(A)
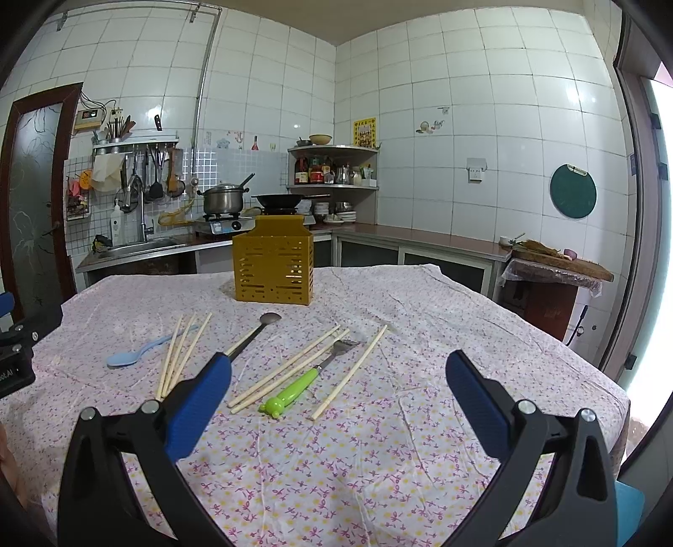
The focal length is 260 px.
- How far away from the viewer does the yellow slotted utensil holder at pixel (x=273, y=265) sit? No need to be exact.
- ~0.48 m
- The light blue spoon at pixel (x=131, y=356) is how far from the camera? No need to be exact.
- ~0.27 m
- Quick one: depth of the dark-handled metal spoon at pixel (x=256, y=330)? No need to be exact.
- ~0.38 m
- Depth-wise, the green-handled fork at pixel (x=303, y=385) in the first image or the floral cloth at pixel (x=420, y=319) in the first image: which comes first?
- the green-handled fork
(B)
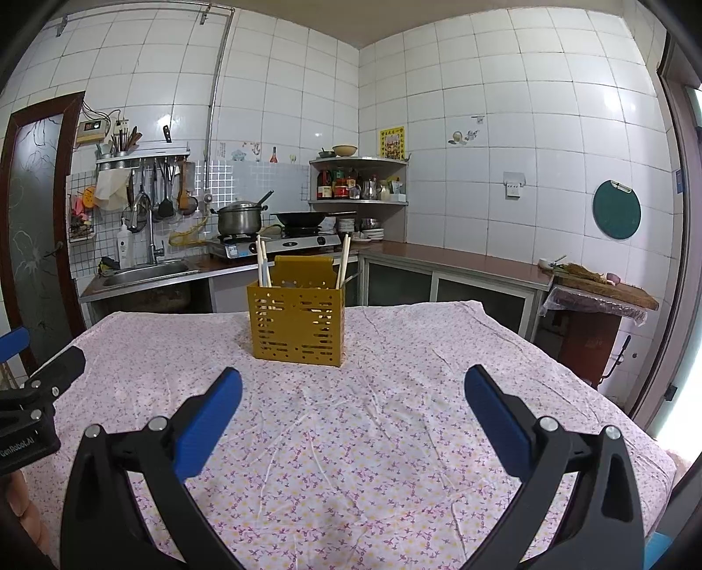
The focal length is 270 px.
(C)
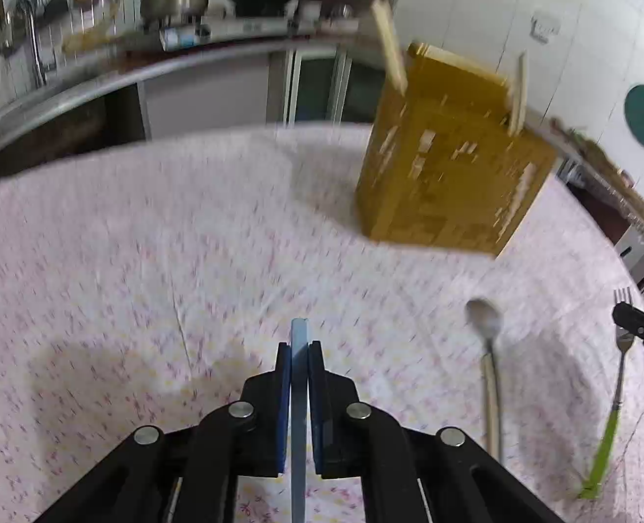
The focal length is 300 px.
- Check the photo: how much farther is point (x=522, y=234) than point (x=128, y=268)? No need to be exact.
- ~0.12 m
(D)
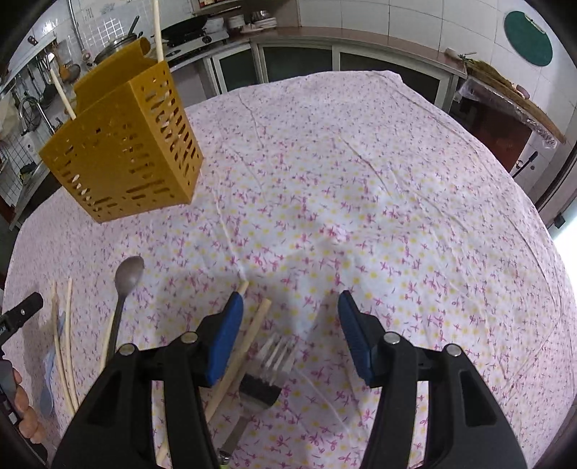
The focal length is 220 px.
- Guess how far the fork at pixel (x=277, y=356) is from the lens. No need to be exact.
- ~0.12 m
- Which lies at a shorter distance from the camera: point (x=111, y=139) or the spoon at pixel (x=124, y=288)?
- point (x=111, y=139)
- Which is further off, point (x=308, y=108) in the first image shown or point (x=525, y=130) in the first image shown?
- point (x=308, y=108) in the first image shown
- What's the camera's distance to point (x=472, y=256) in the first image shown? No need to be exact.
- ~1.11 m
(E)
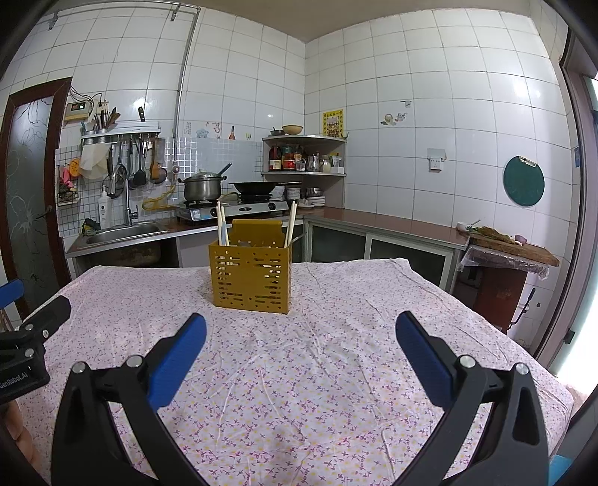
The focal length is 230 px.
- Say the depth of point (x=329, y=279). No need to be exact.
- ~0.58 m
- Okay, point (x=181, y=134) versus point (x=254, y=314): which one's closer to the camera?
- point (x=254, y=314)
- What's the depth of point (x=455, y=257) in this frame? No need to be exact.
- ~0.96 m
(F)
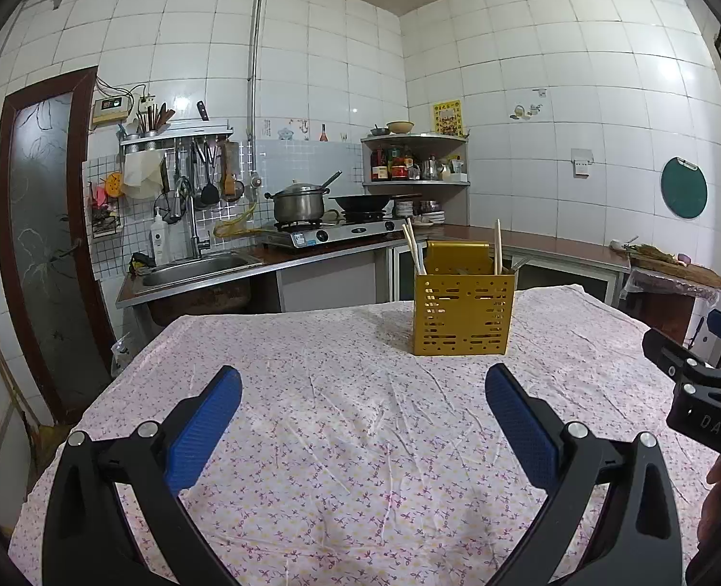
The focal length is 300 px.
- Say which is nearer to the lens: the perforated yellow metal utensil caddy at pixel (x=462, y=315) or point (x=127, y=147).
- the perforated yellow metal utensil caddy at pixel (x=462, y=315)
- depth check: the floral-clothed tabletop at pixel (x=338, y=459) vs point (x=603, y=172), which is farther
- point (x=603, y=172)
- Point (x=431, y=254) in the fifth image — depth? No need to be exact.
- ~1.07 m
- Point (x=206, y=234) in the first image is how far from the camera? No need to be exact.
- ~1.34 m
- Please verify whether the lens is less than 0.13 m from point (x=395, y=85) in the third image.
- no
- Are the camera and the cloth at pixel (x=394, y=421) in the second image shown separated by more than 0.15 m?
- yes
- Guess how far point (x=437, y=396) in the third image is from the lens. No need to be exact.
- ~0.18 m
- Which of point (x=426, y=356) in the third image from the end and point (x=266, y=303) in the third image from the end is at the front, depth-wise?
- point (x=426, y=356) in the third image from the end
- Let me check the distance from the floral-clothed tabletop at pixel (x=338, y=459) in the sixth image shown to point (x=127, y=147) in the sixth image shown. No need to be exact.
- ~1.50 m
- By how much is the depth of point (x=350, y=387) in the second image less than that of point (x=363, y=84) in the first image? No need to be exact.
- 1.55 m
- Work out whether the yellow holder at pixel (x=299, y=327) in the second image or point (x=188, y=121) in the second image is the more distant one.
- point (x=188, y=121) in the second image
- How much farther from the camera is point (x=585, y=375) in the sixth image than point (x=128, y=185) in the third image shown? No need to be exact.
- 0.07 m
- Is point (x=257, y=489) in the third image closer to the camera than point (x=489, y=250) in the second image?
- yes
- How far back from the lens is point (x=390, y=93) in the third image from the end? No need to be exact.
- ~0.29 m
